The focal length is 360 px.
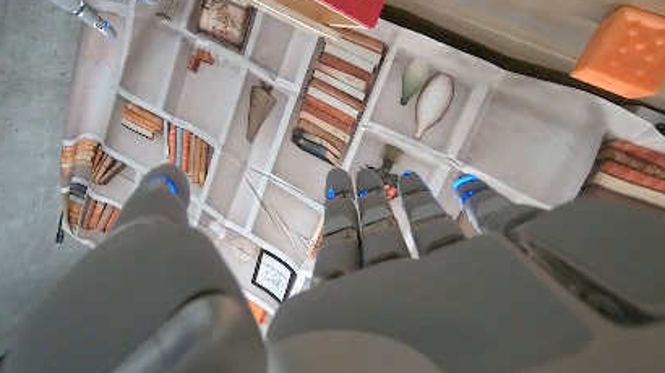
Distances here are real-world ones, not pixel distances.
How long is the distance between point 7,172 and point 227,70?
800 mm

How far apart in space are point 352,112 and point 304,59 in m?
0.15

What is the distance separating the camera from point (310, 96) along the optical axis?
78.9 centimetres

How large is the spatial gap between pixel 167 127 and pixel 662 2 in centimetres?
91.2

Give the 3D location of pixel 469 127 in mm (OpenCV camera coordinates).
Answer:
(264, -109, 737)

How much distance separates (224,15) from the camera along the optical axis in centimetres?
81.3

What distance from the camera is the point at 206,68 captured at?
854mm

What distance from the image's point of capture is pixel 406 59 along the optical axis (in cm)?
72.2

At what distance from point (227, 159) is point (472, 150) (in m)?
0.55

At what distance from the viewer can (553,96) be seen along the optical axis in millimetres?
673

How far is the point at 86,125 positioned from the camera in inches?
37.92

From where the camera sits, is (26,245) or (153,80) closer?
(153,80)

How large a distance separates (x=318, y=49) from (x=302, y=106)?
11.7 centimetres

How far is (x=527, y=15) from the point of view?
451mm

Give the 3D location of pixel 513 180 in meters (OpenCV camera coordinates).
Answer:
(0.332, -0.012, 0.717)

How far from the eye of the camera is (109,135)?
37.70 inches

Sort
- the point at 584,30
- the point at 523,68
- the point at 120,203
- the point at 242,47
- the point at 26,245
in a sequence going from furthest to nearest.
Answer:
the point at 26,245, the point at 120,203, the point at 242,47, the point at 523,68, the point at 584,30

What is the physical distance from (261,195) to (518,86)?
571mm

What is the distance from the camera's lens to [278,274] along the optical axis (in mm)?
889

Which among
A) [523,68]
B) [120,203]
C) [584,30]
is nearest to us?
[584,30]

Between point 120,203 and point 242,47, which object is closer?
point 242,47

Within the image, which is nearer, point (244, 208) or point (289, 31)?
point (289, 31)

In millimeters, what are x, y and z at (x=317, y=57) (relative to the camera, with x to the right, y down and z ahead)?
(-37, -258, 770)
